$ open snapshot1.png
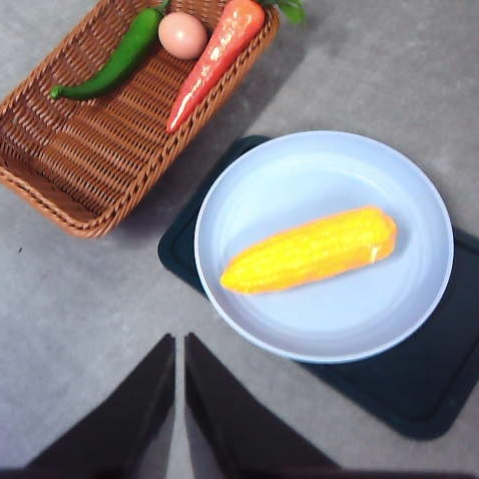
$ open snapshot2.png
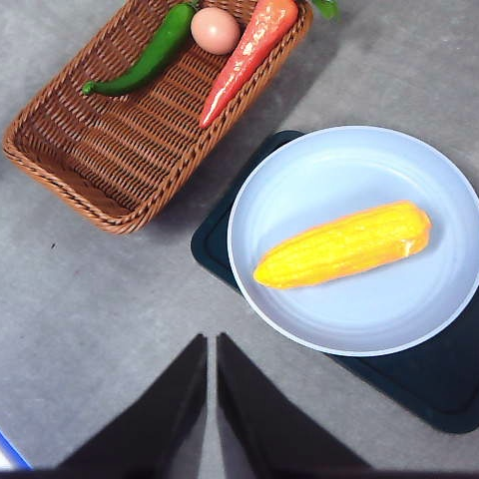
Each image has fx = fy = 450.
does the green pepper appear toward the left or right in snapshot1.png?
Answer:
left
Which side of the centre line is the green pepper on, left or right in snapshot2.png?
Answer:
left
